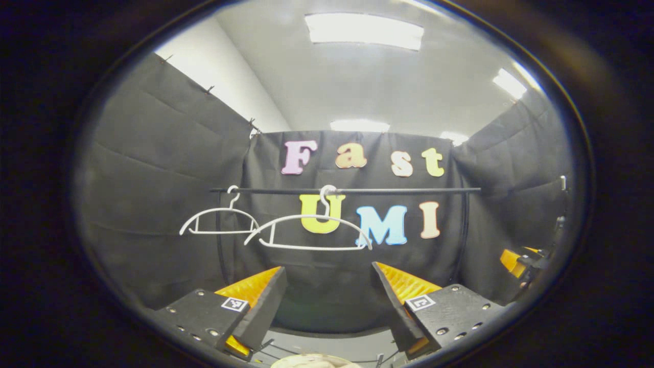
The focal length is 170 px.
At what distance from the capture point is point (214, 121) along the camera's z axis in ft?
3.110

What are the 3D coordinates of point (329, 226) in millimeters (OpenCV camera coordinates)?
(22, 299, 1058)

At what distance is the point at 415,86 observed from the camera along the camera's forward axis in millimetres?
1624

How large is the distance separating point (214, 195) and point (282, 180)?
0.530 meters

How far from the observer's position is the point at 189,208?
736 mm

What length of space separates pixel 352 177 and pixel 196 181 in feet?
3.516

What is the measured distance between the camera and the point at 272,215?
1.102m

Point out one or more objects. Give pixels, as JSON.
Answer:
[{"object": "rail", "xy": [347, 190]}]

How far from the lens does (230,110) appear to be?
1102 millimetres

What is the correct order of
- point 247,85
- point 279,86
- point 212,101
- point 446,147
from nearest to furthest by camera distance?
1. point 212,101
2. point 446,147
3. point 247,85
4. point 279,86

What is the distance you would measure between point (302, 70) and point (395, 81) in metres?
1.292

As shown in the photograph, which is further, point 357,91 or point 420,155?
point 357,91

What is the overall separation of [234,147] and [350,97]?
192.5cm

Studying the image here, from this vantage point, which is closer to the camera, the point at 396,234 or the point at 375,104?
the point at 396,234

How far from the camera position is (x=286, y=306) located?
2.932 ft

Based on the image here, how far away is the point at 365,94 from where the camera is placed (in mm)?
2051

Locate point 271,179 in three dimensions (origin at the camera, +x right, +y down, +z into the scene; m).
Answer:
(-0.417, -0.060, 1.189)

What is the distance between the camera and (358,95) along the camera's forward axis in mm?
2097
